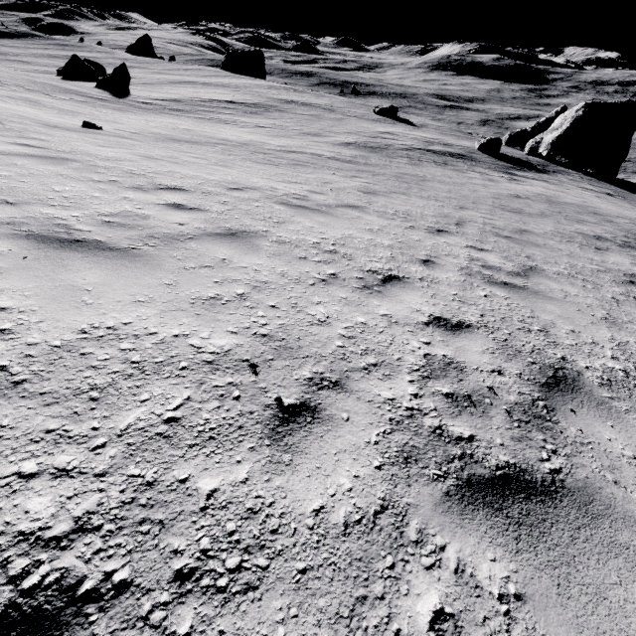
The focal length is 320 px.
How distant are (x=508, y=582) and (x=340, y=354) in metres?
1.66

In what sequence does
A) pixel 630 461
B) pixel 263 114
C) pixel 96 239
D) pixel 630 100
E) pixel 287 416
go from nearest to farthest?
1. pixel 287 416
2. pixel 630 461
3. pixel 96 239
4. pixel 263 114
5. pixel 630 100

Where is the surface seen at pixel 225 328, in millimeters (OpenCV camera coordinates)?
(-745, 84, 2549)

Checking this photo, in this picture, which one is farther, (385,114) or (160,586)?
(385,114)

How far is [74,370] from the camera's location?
1824mm

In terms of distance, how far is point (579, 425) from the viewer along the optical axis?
2635 millimetres

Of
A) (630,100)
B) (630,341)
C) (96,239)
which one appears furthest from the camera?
(630,100)

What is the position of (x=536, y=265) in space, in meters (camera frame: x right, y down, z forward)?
(4.70, -1.12, 6.85)

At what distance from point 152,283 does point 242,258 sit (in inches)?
46.4

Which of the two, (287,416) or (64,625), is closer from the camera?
(64,625)

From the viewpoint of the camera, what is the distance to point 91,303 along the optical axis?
2.38 meters

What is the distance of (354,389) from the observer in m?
2.32

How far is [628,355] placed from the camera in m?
4.05

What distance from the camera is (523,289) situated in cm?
528

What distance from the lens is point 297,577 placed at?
127cm

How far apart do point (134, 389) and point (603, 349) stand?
516 cm

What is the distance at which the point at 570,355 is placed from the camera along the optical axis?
3.68 meters

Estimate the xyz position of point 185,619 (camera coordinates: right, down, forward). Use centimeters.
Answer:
(-46, 104, 109)

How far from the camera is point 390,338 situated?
10.1 feet

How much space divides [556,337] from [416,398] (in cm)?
277

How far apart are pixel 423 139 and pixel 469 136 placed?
13523 millimetres

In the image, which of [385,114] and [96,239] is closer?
[96,239]

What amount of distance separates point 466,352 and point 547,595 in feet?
6.61
